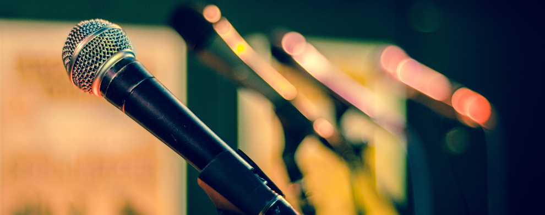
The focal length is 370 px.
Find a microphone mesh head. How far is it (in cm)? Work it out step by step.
Position in the image: (92, 50)
Endpoints: (69, 76), (113, 24)
Apparent size = √((113 − 69)² + (76 − 24)²) = 68 px
Physical size ≈ 4.8 cm
Distance from the camera = focal length × physical size ÷ apparent size = 370 × 4.8 ÷ 68 = 26.1 cm
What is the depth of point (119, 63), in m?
0.252
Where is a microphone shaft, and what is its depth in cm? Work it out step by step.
Position in the image: (161, 113)
Endpoints: (108, 70), (250, 168)
Apparent size = √((250 − 108)² + (168 − 70)²) = 173 px
Physical size ≈ 11.5 cm
Distance from the camera = focal length × physical size ÷ apparent size = 370 × 11.5 ÷ 173 = 24.6 cm
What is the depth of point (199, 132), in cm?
25.1
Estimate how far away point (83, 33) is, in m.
0.269
